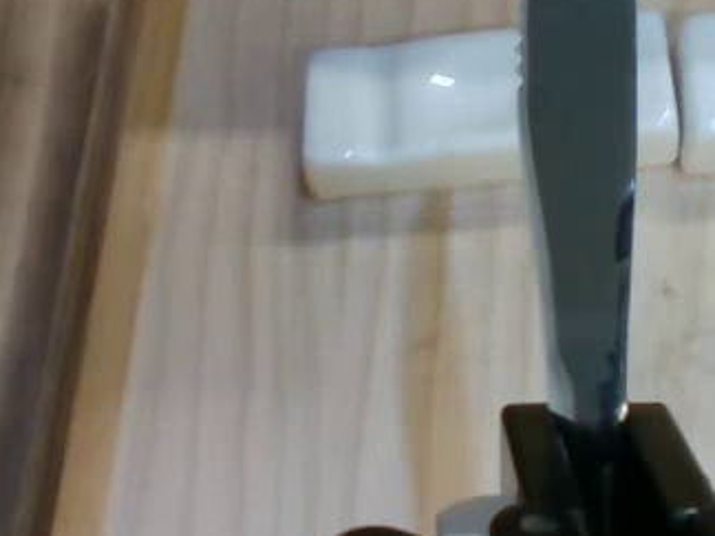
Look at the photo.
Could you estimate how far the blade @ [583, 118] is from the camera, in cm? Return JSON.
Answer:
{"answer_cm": 15.4}
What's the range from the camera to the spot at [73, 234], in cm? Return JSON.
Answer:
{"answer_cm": 28.4}
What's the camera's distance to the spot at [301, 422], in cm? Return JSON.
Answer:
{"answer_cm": 37.6}
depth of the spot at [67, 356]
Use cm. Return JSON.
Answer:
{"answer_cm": 28.0}
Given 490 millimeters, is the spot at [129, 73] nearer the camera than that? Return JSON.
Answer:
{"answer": true}
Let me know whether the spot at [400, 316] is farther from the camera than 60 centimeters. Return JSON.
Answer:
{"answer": false}
